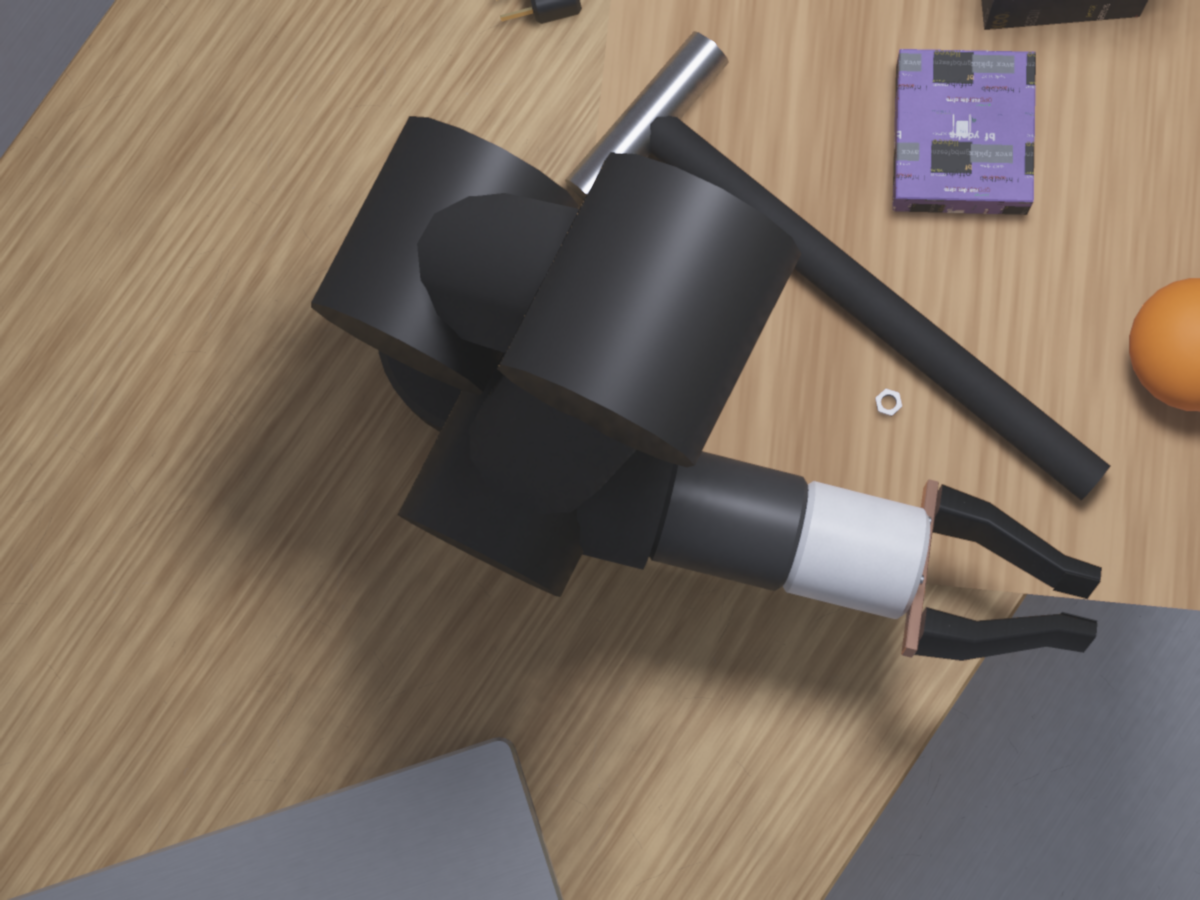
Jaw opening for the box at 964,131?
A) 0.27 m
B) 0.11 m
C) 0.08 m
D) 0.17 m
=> C
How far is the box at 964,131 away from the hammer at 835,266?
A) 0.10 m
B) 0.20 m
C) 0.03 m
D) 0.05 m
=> A
